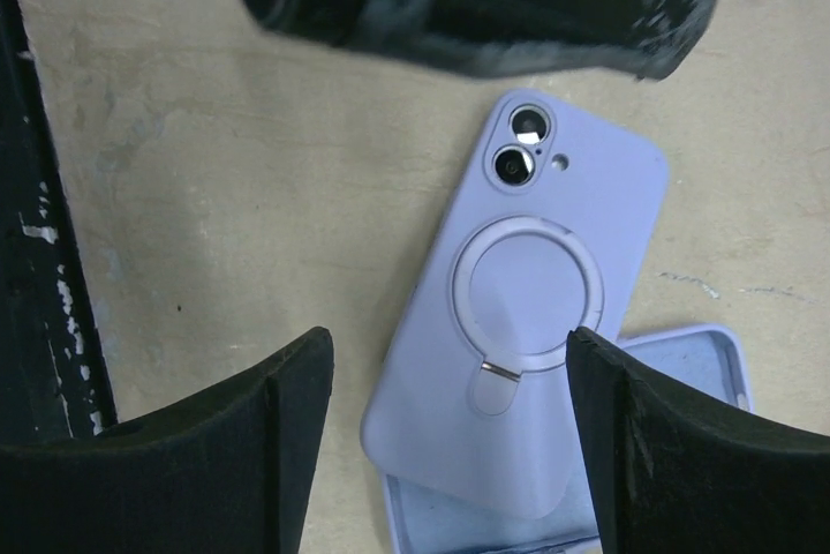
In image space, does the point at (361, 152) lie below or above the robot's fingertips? above
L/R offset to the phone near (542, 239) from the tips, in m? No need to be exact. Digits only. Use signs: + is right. +0.03
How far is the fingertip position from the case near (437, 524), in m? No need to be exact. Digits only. 0.09
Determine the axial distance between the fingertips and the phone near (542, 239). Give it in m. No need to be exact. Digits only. 0.05
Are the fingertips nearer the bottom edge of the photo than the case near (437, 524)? no
